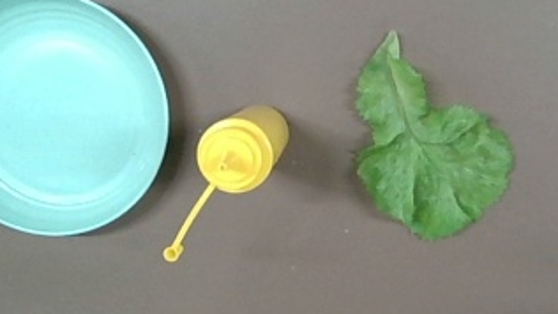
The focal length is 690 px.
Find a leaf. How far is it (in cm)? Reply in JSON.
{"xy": [435, 168], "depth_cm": 56.1}
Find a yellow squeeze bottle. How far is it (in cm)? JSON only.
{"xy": [242, 145], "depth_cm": 42.0}
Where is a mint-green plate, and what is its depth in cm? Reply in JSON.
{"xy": [46, 110], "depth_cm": 56.4}
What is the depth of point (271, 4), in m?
0.55
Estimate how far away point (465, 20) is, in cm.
55.0
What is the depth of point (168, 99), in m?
0.57
